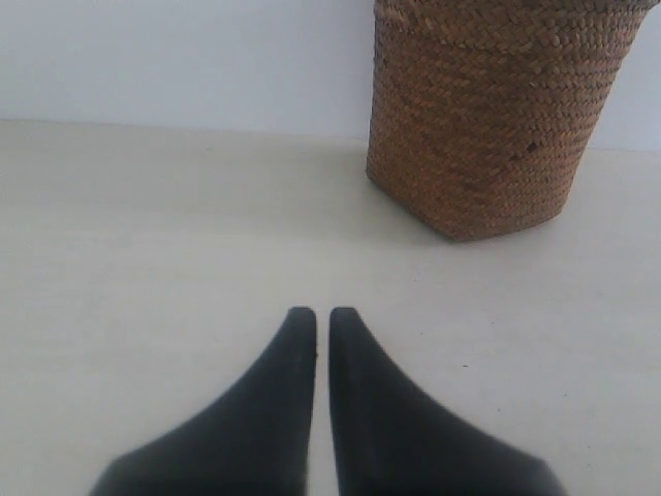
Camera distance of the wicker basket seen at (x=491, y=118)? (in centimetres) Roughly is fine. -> 42
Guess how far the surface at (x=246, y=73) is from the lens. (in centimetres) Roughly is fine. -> 62
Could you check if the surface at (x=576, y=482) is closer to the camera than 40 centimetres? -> Yes
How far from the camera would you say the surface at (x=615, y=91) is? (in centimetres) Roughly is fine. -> 68
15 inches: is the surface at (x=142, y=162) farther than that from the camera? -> Yes
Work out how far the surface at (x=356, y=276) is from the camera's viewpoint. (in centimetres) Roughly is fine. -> 43
